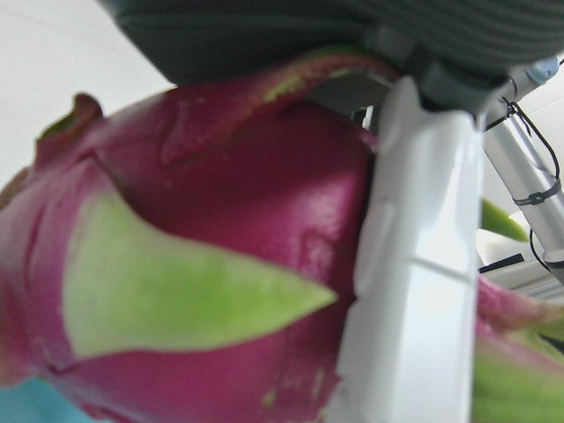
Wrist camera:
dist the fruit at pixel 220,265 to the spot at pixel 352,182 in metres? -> 0.030
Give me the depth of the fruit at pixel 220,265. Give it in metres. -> 0.074
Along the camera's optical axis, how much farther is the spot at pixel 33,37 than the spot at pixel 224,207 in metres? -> 0.359
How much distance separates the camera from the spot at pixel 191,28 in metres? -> 0.082
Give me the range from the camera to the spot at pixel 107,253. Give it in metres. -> 0.078
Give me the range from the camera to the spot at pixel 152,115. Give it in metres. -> 0.086
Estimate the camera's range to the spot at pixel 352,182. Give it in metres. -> 0.080
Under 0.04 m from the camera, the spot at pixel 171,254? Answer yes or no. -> no
